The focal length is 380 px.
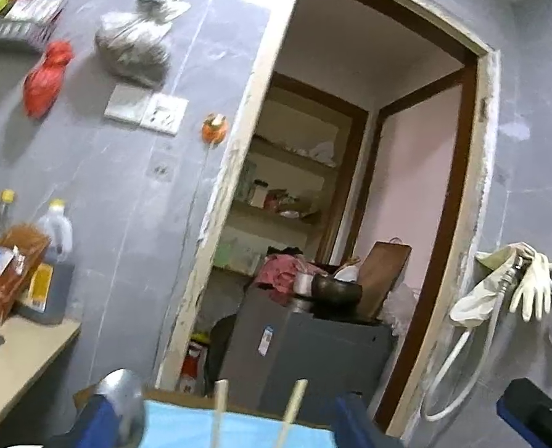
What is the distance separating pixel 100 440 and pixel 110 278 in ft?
2.510

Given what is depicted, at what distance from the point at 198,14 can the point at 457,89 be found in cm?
123.4

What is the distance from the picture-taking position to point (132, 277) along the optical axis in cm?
78.8

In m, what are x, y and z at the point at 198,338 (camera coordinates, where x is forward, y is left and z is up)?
(1.930, 0.413, -0.610)

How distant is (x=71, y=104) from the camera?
75.5 cm

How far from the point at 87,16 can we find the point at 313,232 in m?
1.815

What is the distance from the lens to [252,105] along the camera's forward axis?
34.87 inches

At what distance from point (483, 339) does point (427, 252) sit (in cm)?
54.7

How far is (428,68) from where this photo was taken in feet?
5.921

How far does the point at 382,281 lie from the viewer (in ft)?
5.205

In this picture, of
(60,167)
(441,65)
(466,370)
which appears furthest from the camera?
(441,65)

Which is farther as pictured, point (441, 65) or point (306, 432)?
point (441, 65)

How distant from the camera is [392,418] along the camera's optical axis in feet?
3.378

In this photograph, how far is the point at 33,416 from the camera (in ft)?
2.269

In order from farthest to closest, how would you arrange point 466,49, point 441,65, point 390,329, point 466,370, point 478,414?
point 441,65
point 390,329
point 466,49
point 466,370
point 478,414

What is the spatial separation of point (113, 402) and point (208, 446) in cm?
37.8

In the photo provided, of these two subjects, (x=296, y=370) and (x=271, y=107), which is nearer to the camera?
(x=296, y=370)

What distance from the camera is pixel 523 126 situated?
107.0 centimetres

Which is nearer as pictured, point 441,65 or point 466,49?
point 466,49

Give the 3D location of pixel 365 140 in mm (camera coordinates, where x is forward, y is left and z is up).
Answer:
(2307, -564, 534)

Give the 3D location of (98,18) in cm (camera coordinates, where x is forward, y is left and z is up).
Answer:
(77.4, 40.6, 54.2)

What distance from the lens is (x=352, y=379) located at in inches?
52.85

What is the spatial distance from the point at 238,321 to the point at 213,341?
10.95 inches
